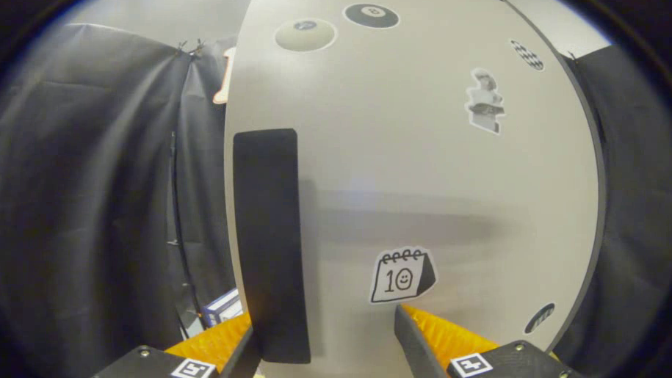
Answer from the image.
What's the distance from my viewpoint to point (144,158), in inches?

24.1

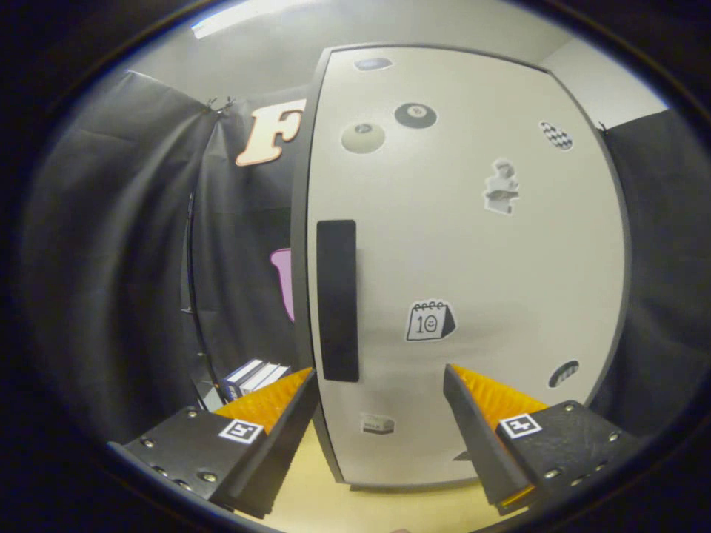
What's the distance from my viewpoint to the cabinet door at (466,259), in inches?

7.0

